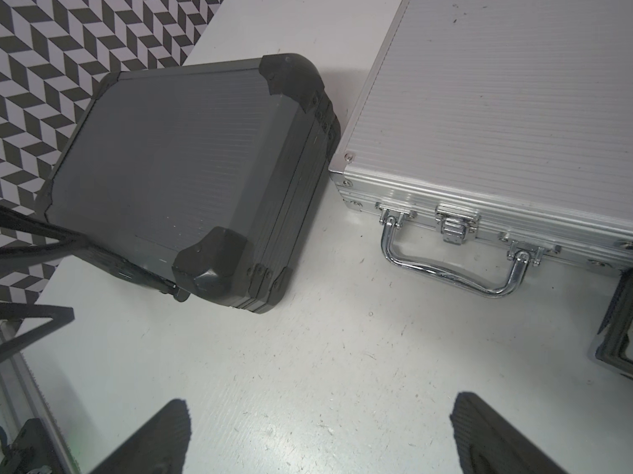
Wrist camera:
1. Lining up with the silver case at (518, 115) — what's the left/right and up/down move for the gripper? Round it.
0.14 metres right; 0.08 metres up
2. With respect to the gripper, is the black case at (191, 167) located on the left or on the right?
left
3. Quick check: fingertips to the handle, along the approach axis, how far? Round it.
0.11 metres
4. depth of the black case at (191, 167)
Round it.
0.24 metres
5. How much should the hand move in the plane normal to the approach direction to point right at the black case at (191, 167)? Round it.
0.09 metres left; 0.03 metres up
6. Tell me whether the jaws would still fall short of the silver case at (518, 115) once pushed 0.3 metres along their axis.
no
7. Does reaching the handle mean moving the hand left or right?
right
